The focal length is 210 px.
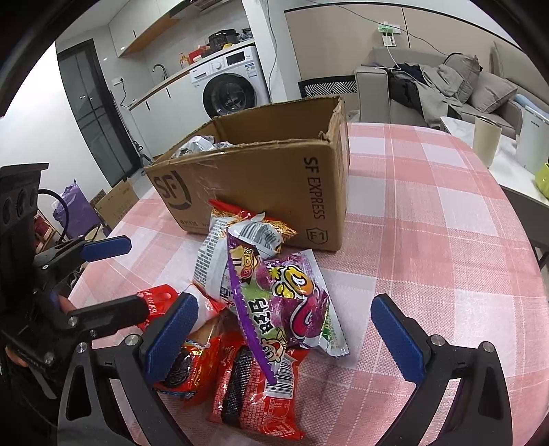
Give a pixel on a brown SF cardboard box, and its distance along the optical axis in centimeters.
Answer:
(275, 178), 16.7 centimeters

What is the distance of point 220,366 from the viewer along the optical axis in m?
0.132

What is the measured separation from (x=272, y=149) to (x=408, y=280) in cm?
16.6

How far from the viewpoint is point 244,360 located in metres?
0.132

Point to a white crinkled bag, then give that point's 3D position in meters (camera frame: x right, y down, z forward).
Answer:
(220, 254), at (-0.052, 0.014, 0.163)

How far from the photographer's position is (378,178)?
0.286 m

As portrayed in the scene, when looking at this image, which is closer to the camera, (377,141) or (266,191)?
(266,191)

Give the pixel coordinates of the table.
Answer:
(429,240)

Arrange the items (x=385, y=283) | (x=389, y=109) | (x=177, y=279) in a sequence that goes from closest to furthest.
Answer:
(x=385, y=283) → (x=177, y=279) → (x=389, y=109)

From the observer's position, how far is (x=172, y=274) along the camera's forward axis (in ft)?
0.803

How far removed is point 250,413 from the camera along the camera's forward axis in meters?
0.098

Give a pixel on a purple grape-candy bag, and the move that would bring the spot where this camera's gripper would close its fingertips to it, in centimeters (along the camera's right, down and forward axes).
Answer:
(292, 302), offset (0.3, 0.3, -0.6)

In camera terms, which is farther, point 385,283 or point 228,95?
point 228,95

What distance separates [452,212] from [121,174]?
10.935 feet

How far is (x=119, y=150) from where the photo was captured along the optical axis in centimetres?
207.2

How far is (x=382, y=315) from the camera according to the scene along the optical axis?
0.308ft

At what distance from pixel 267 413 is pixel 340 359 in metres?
0.071

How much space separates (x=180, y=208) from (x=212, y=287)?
13.7 centimetres

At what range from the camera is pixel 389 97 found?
1058 mm

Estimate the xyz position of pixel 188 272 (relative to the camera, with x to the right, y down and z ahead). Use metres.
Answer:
(-0.119, 0.044, 0.241)

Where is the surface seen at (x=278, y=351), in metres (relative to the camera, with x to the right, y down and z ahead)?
(-0.004, 0.067, 0.111)
